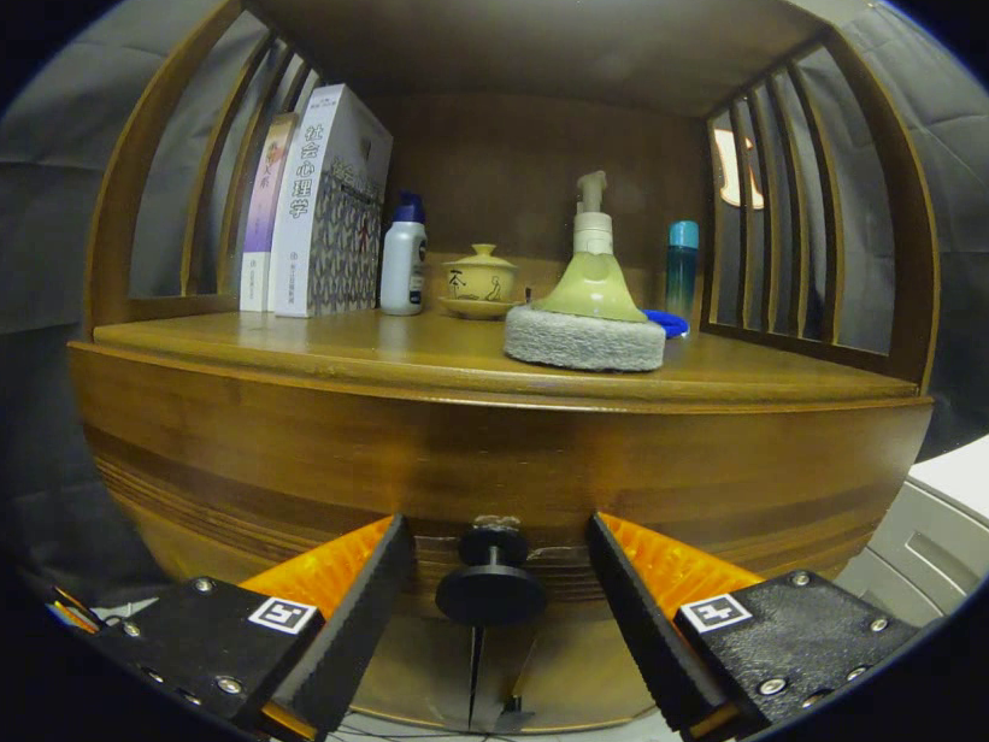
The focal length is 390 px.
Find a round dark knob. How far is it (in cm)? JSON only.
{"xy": [490, 579], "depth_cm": 10.5}
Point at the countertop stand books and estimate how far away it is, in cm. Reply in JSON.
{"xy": [313, 206], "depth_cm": 27.2}
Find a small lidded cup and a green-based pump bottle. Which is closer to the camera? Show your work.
Small lidded cup: pixel (477, 281), depth ~ 35.9 cm
Green-based pump bottle: pixel (594, 265), depth ~ 17.2 cm
Depths: 17.2 < 35.9
Closer: green-based pump bottle
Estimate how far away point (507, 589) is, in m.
0.10
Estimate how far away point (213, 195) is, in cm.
25.2
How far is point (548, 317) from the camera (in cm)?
16.3
